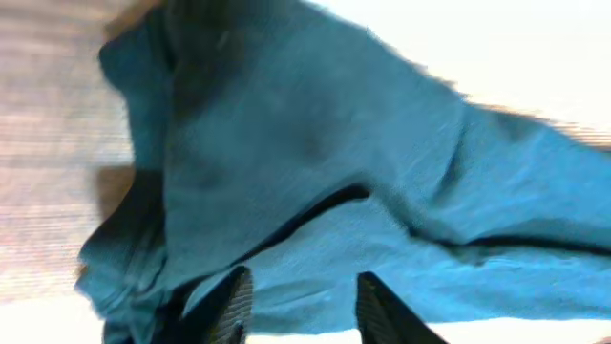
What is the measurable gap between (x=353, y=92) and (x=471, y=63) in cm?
5.6

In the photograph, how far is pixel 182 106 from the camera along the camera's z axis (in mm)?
103

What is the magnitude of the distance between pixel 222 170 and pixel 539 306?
29.4 cm

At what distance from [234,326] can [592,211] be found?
9.11 inches

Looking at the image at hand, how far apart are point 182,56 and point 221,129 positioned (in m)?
0.026

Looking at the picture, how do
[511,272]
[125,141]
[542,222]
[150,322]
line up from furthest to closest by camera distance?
[511,272] > [542,222] > [150,322] > [125,141]

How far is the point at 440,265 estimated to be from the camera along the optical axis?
0.181m

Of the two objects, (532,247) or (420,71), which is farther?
(532,247)

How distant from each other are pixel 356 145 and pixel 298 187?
0.029 meters

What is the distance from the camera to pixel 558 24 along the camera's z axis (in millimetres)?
127

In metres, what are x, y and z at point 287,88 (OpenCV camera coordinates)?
(-0.007, -0.029, 0.107)

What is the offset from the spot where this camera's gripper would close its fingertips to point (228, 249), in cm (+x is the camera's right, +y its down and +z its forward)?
(-3.1, -0.2, 3.2)

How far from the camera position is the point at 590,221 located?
20.0 centimetres

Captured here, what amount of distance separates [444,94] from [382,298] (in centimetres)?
9.6

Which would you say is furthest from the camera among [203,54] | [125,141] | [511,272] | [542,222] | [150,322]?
[511,272]

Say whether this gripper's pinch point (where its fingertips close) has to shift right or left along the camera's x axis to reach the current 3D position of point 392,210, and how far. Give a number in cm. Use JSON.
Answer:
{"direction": "right", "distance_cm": 4.2}

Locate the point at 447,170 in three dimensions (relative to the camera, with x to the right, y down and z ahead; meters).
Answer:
(0.067, -0.001, 0.148)

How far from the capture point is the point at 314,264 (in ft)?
0.506

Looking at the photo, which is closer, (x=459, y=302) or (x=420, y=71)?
(x=420, y=71)

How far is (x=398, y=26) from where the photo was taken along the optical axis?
116 millimetres

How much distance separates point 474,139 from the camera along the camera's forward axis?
0.470 feet

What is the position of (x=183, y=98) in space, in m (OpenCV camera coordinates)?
(-0.041, -0.024, 0.102)

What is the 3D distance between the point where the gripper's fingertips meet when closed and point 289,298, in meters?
0.094

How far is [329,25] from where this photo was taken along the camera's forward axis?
0.347 feet

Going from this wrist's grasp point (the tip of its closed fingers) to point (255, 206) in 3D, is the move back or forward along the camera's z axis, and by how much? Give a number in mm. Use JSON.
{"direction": "forward", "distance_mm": 28}

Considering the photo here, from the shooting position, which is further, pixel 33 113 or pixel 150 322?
pixel 150 322

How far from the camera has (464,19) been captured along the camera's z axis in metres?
0.118
